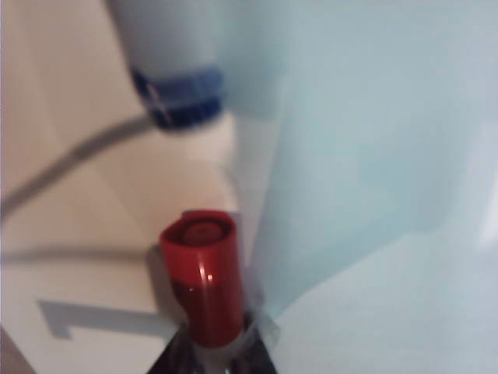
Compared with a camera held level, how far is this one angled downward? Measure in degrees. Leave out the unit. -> 59
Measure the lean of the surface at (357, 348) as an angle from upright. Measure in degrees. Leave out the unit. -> 90
